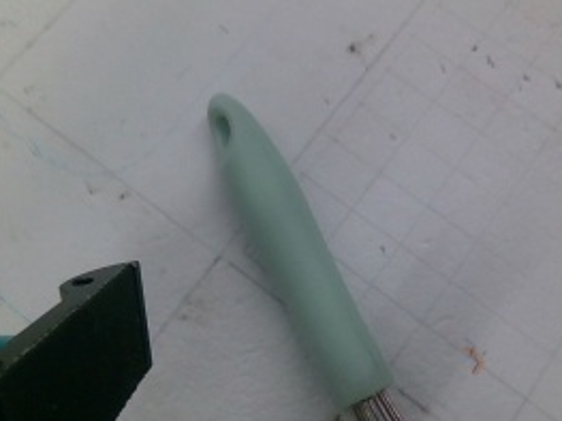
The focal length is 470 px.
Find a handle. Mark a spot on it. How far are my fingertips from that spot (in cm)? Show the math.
Where the fingertips would meet: pixel (362, 287), depth ≈ 11.4 cm
Handle: pixel (298, 263), depth ≈ 16.9 cm
Forward = object depth − fingertip depth = 16.9 − 11.4 = 5.5 cm
Right of the fingertips ≈ -1.9 cm
Down from the fingertips ≈ -0.5 cm
Distance = √(forward² + right² + down²) = √(5.5² + (-1.9)² + (-0.5)²) = 5.8 cm
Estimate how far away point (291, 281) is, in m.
0.17
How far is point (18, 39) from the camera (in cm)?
20.1
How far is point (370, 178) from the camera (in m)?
0.19
